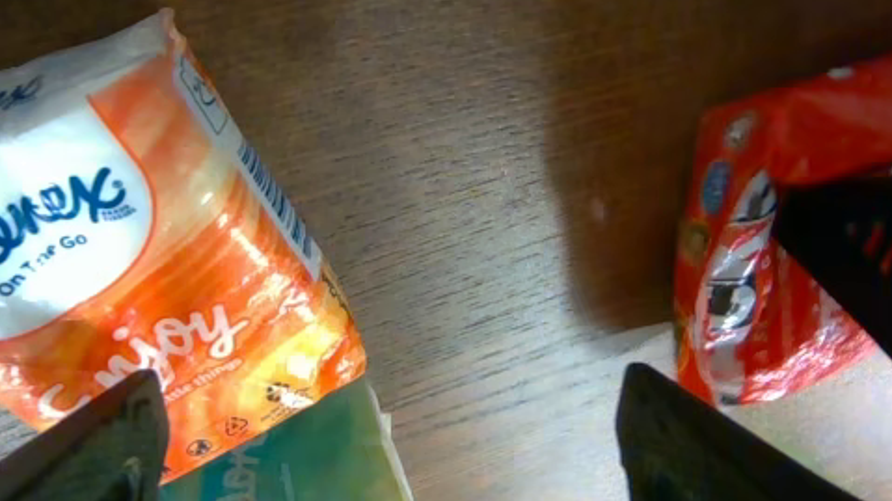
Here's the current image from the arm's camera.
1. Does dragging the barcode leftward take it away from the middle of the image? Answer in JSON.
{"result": "yes"}
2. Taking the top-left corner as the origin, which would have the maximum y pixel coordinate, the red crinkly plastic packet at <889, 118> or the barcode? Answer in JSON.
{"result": "the barcode"}
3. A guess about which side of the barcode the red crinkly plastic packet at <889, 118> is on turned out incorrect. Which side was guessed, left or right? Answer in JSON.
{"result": "left"}
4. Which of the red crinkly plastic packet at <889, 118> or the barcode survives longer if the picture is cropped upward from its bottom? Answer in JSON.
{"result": "the red crinkly plastic packet"}
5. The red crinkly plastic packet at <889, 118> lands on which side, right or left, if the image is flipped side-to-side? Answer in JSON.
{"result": "left"}
